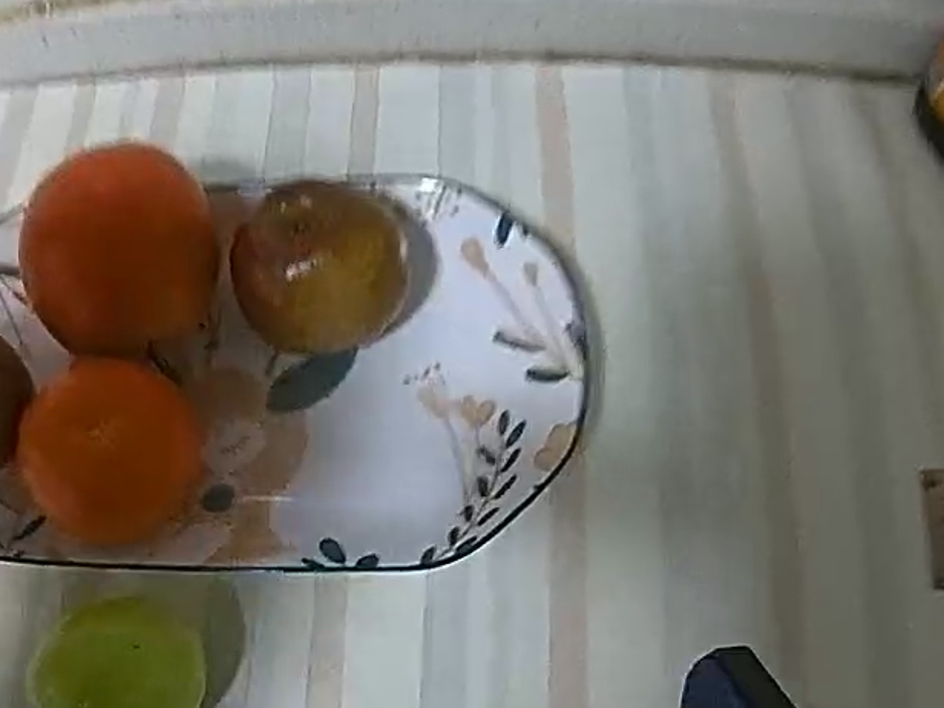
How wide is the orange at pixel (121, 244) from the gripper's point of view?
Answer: 7.1 cm.
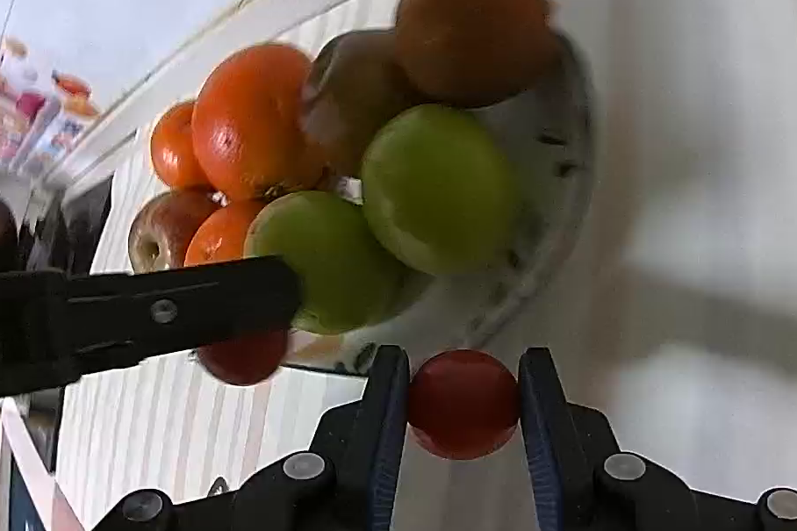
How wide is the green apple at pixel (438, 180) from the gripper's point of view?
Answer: 4.8 cm.
